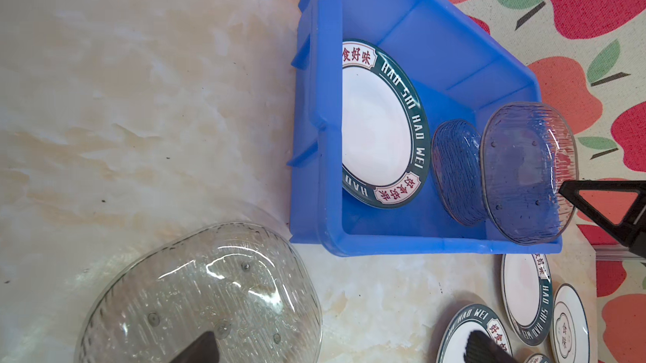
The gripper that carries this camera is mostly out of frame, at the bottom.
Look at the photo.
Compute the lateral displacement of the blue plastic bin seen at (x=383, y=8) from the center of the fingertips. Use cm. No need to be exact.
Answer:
Right 5 centimetres
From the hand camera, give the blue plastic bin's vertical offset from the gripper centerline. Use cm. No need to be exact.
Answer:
Up 13 centimetres
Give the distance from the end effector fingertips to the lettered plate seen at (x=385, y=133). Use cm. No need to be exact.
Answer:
25 centimetres
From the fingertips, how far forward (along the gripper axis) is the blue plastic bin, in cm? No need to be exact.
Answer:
26 centimetres
